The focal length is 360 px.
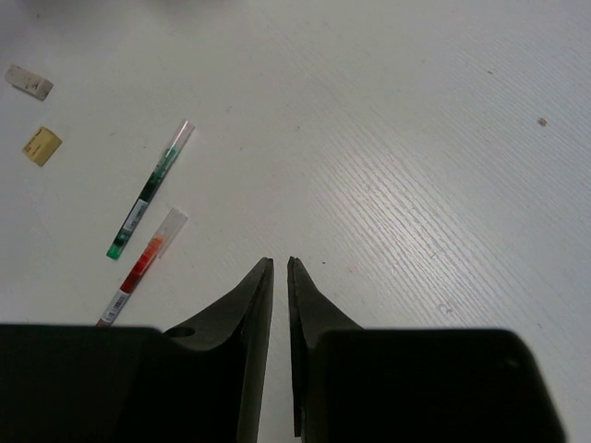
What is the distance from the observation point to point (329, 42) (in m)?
0.322

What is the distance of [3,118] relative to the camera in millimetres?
394

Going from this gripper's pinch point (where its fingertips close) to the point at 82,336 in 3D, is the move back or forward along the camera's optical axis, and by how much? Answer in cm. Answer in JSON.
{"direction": "back", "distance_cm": 11.6}

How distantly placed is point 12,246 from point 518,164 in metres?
0.461

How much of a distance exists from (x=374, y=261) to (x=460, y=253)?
6.2 cm

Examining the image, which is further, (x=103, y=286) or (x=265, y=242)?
(x=103, y=286)

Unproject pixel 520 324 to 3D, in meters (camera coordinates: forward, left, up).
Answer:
(0.245, -0.154, -0.067)

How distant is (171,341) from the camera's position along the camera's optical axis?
41 mm

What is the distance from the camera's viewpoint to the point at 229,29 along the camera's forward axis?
350mm

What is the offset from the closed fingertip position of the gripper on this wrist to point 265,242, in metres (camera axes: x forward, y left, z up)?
(0.148, 0.019, 0.004)

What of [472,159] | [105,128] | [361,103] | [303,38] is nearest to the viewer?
[472,159]

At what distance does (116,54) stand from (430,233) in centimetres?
36.0

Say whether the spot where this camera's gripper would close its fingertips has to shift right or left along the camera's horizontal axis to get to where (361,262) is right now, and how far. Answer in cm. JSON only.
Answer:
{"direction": "right", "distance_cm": 5.7}

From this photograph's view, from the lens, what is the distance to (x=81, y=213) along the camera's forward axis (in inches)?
13.57

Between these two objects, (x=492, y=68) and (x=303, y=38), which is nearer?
(x=492, y=68)

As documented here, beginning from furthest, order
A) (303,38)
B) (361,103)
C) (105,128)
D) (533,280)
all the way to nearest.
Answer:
(105,128), (303,38), (361,103), (533,280)

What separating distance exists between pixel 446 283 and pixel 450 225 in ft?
0.142

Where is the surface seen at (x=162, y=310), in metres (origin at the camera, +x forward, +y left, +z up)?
(0.306, 0.113, -0.071)

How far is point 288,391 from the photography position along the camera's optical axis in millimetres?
270

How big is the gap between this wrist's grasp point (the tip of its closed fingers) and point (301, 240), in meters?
0.142

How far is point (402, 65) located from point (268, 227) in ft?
0.581

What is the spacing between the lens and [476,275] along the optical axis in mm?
258

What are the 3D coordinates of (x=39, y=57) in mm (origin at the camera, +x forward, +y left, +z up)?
(401, 288, 190)

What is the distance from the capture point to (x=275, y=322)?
0.927 feet

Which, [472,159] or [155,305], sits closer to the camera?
[472,159]

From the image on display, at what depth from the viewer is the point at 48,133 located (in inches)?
14.16

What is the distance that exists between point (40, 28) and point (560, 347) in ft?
1.927
